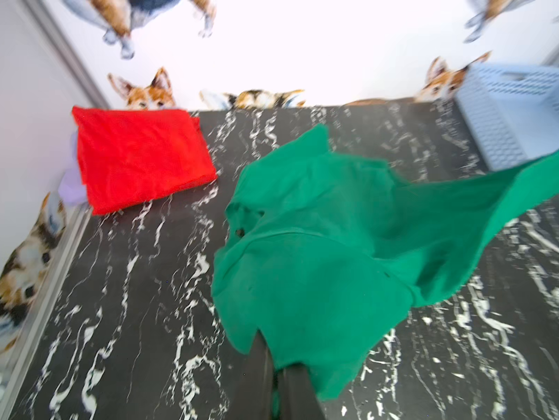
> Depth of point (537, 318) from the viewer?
It's 15.1 inches away.
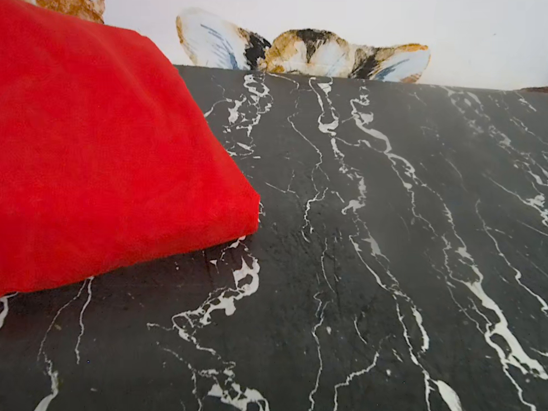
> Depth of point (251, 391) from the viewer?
It's 6.9 inches away.
